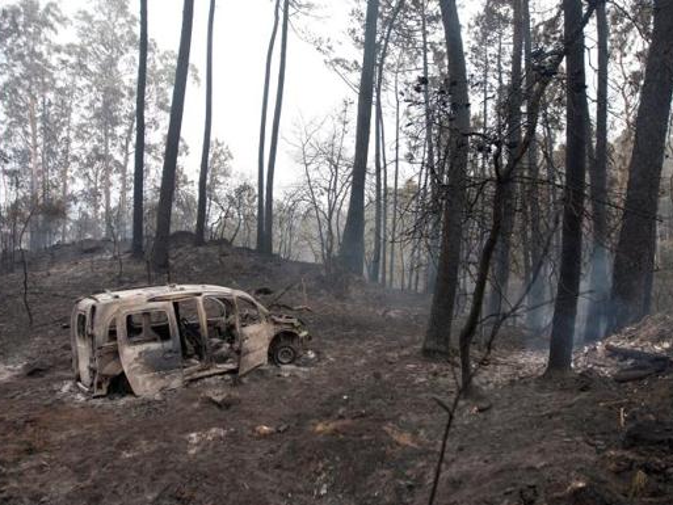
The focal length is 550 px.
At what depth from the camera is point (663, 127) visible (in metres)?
8.46

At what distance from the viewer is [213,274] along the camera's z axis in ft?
56.2

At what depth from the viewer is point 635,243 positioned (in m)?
8.48

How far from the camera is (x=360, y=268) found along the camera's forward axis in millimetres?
19249

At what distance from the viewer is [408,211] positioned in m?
5.35

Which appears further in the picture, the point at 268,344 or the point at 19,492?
the point at 268,344

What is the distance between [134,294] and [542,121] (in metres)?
6.07

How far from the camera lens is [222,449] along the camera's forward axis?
6.29m

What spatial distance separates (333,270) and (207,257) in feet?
14.4

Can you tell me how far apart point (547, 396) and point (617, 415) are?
1.29 meters

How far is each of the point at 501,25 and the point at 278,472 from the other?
19.2 m

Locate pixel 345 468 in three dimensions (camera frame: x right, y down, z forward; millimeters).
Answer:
(96, 2214, 5648)

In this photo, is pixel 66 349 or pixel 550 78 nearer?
pixel 550 78

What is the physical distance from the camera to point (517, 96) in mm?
4437

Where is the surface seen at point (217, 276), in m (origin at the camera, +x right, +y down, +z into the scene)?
(-3.66, 0.73, 17.09)

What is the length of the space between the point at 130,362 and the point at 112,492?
2.50 meters

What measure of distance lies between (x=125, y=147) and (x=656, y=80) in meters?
39.7

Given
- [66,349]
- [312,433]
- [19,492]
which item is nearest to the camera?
[19,492]

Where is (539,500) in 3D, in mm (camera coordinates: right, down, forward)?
(1478, 1801, 3967)

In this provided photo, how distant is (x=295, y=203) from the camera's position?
1816 centimetres

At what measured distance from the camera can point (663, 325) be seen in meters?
7.59

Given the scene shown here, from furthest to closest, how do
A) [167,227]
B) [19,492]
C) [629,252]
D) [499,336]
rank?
[167,227] → [499,336] → [629,252] → [19,492]

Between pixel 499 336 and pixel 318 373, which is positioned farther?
pixel 499 336
